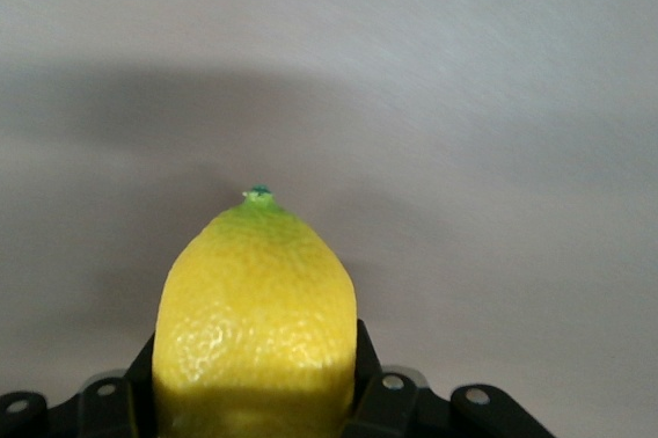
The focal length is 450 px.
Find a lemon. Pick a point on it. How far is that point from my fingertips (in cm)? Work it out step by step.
Where the fingertips would meet: pixel (261, 337), depth ≈ 16.4 cm
Lemon: pixel (254, 357), depth ≈ 10.2 cm
Ahead = object depth - fingertip depth = 10.2 - 16.4 = -6.2 cm
Right of the fingertips ≈ 0.2 cm
Down from the fingertips ≈ -1.8 cm
Straight-line distance = sqrt(ahead^2 + right^2 + down^2) = sqrt((-6.2)^2 + 0.2^2 + (-1.8)^2) = 6.5 cm
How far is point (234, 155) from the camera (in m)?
0.190
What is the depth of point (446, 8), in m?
0.175
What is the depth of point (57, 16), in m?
0.180
